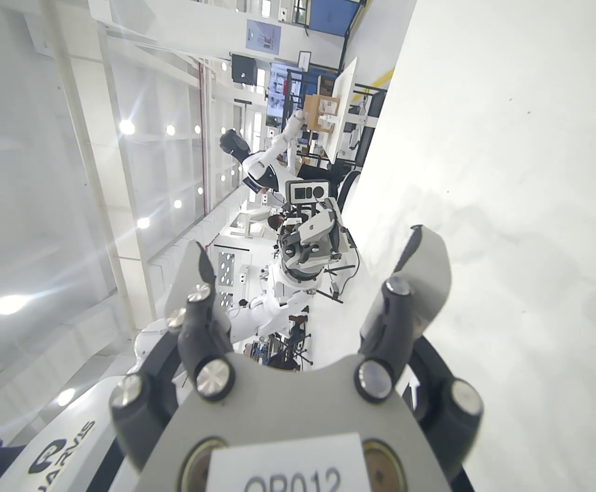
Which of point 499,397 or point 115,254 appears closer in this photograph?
point 499,397

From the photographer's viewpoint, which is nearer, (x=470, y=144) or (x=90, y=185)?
(x=470, y=144)

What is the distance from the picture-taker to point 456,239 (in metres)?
0.225

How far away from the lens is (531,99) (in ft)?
0.563

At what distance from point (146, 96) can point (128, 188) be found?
1.794 metres

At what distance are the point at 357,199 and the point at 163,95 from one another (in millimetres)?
5320

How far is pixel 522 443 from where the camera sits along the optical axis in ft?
0.453

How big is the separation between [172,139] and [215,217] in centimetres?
211.3

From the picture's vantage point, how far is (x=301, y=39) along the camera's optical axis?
4.438 metres

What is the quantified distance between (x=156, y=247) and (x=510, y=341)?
5.679 m

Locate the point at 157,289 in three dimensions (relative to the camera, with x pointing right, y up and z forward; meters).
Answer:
(-3.323, -1.252, 4.802)

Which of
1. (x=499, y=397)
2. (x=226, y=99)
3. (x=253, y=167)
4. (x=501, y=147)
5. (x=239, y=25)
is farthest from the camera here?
(x=226, y=99)

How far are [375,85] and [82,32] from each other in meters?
3.886

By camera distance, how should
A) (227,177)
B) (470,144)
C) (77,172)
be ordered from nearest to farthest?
(470,144), (77,172), (227,177)

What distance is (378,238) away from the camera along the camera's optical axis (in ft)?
1.335

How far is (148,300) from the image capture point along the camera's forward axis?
13.976 feet

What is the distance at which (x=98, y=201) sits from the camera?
3376mm

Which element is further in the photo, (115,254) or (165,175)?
(165,175)

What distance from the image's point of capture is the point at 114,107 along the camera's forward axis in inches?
120.18

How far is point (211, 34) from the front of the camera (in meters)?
4.121

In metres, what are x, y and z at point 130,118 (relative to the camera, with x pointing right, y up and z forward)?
(-2.956, 2.039, 3.580)

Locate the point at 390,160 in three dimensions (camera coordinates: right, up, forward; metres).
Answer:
(0.176, 0.145, 0.407)

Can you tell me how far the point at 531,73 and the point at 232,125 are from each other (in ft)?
21.928
